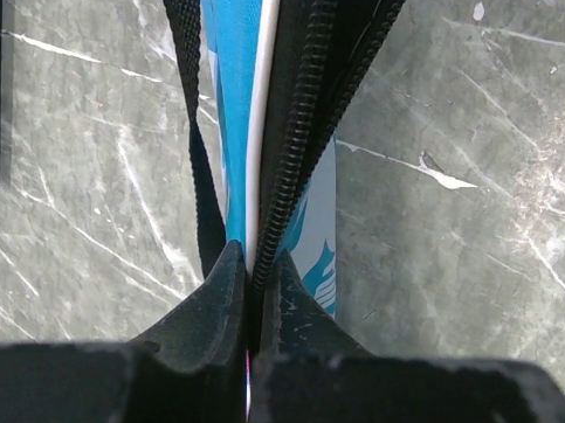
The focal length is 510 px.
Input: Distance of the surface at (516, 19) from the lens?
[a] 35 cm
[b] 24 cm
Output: [b] 24 cm
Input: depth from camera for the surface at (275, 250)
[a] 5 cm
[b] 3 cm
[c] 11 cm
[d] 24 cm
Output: [c] 11 cm
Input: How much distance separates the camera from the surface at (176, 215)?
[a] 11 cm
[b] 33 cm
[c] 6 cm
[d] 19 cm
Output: [b] 33 cm
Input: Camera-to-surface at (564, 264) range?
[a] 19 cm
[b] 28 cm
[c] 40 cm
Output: [b] 28 cm
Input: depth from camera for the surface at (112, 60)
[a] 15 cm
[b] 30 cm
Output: [b] 30 cm
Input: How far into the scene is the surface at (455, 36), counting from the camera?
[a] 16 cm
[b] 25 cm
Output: [b] 25 cm
